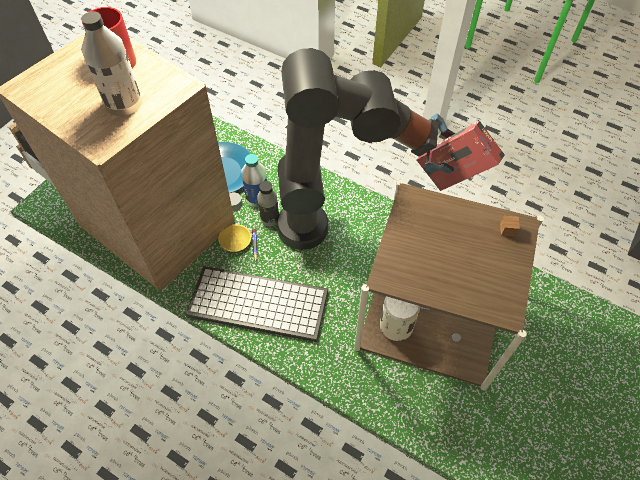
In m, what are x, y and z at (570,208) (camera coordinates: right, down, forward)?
(1.003, -0.126, 2.311)

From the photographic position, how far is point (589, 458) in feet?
3.722

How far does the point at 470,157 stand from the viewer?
4.005ft

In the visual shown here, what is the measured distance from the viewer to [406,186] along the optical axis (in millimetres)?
1150

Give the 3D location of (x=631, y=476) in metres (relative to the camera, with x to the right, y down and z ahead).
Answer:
(0.602, 0.457, 1.116)

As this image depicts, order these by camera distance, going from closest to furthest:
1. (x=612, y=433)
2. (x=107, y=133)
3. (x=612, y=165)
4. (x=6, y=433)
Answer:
1. (x=107, y=133)
2. (x=612, y=433)
3. (x=6, y=433)
4. (x=612, y=165)

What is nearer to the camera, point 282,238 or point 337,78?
point 337,78

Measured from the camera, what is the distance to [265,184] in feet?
4.398

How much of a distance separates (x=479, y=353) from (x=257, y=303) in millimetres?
498

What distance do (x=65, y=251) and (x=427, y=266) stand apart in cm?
163.9

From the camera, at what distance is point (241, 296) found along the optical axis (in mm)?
1310

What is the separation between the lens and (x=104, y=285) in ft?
6.961

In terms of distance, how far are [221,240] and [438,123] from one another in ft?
1.892

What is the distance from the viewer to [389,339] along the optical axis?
126.1cm

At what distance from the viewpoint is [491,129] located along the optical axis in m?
2.546

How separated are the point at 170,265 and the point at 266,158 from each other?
419 millimetres

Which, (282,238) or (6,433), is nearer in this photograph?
(282,238)
